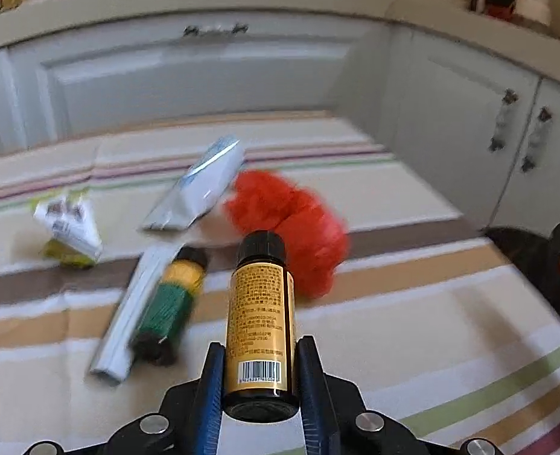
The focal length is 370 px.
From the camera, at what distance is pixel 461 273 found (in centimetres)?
22.8

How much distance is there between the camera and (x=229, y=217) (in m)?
0.235

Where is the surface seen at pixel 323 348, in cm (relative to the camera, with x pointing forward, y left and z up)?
(17.6, -2.2, -6.0)

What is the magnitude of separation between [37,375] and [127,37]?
0.617 meters

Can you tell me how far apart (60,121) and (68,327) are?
59.6 centimetres

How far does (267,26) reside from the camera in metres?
0.659

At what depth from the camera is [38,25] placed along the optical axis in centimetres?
47.0

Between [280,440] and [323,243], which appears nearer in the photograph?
[280,440]

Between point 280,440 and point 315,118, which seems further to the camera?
point 315,118

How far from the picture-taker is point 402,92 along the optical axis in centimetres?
78.7

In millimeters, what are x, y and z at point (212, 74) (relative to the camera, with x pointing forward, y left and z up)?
(682, 130, 305)

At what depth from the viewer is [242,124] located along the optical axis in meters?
0.414

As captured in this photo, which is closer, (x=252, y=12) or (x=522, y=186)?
(x=522, y=186)

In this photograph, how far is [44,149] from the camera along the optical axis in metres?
0.354

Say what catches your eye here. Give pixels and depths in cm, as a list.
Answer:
- crumpled small wrapper [69,231]: 19.8 cm
- red plastic bag [292,231]: 19.3 cm
- silver-white pouch [198,192]: 25.4 cm
- yellow-labelled bottle [259,327]: 11.1 cm
- green-labelled bottle [171,309]: 16.4 cm
- white flat wrapper [129,321]: 16.5 cm

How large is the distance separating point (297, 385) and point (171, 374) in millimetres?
81

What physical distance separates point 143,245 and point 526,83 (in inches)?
24.45

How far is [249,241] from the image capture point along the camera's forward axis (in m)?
0.143
